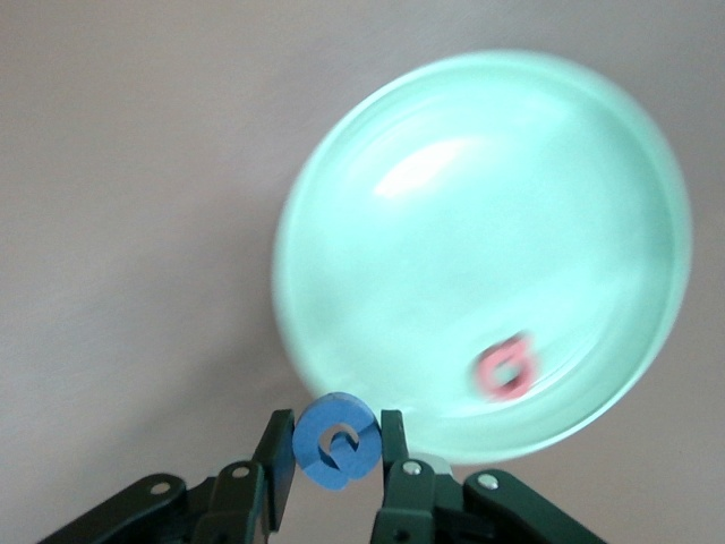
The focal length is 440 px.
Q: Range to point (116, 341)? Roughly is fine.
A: 23 cm
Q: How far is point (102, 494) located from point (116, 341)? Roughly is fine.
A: 9 cm
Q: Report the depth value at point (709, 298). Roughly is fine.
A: 25 cm
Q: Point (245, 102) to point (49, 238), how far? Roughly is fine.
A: 12 cm
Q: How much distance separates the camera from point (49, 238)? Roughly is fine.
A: 22 cm
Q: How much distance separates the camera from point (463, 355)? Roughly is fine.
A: 24 cm
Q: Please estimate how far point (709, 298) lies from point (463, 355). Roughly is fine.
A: 14 cm
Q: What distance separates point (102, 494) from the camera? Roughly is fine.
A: 25 cm
